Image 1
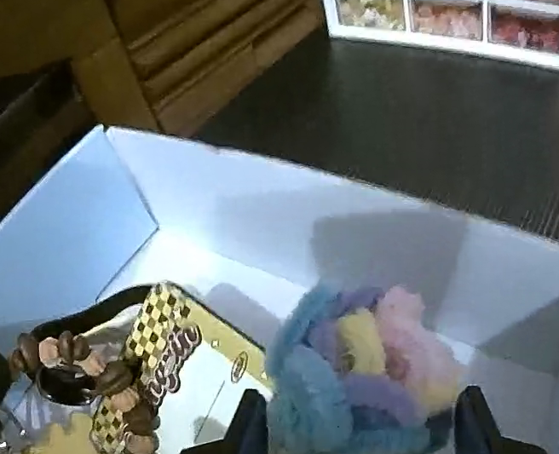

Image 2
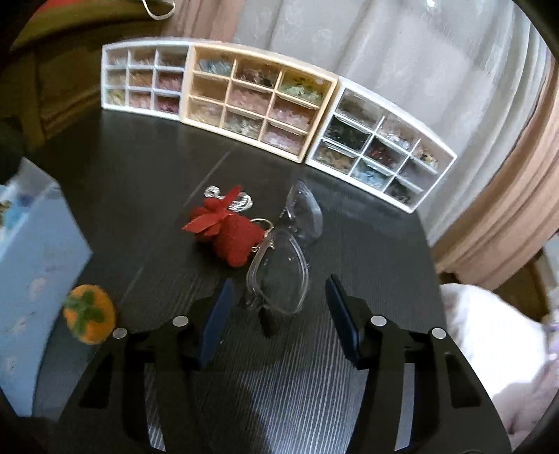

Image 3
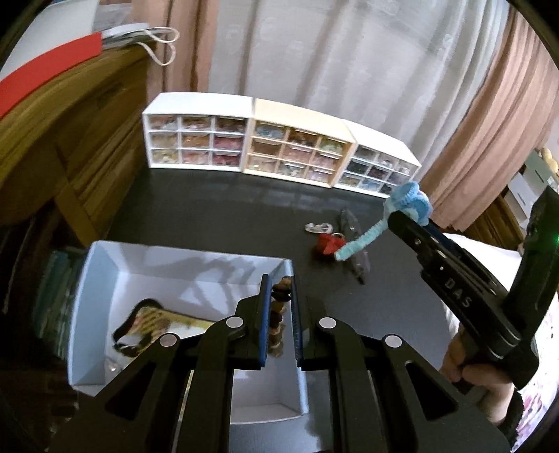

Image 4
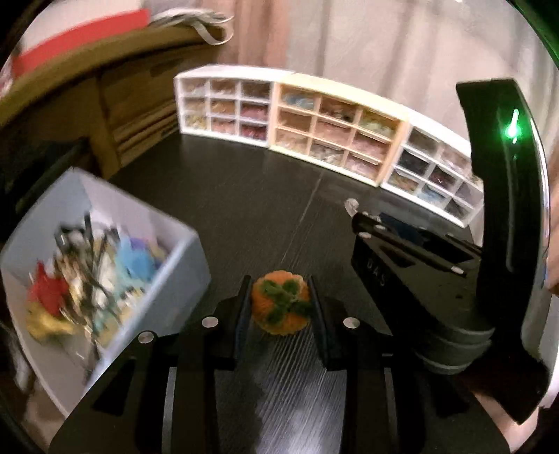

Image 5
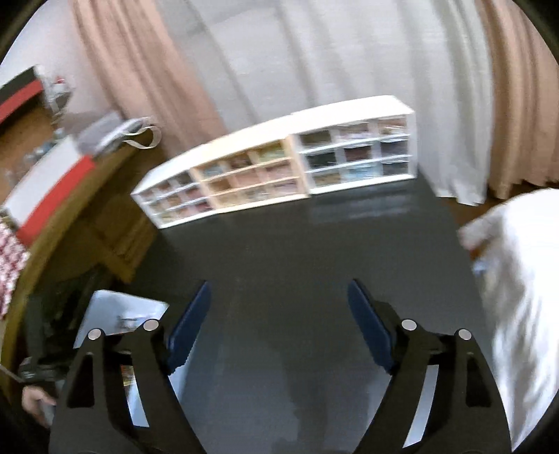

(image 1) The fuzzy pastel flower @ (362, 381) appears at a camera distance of 102 mm.
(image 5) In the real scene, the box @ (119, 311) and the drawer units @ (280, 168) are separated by 396 mm, point to point.
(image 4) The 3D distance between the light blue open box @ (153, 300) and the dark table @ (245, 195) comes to 177 mm.
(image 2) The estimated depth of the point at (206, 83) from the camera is 218 mm.
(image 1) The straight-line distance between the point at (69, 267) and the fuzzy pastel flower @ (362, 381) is 171 mm.
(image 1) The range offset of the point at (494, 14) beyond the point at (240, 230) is 83 mm.
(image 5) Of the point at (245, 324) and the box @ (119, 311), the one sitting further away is the box @ (119, 311).
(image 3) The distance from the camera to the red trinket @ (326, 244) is 300 mm.
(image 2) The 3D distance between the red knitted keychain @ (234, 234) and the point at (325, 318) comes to 88 mm.
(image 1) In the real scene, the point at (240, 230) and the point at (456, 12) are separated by 220 mm, point to point.
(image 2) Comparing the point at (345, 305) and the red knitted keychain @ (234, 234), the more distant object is the red knitted keychain @ (234, 234).
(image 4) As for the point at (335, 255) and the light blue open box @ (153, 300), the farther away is the point at (335, 255).
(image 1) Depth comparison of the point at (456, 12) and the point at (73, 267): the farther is the point at (456, 12).
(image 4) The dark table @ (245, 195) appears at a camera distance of 255 mm.
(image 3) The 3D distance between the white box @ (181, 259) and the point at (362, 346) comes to 194 mm.
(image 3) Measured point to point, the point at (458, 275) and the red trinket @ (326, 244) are 216 mm apart.
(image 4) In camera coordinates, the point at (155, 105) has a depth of 379 mm.
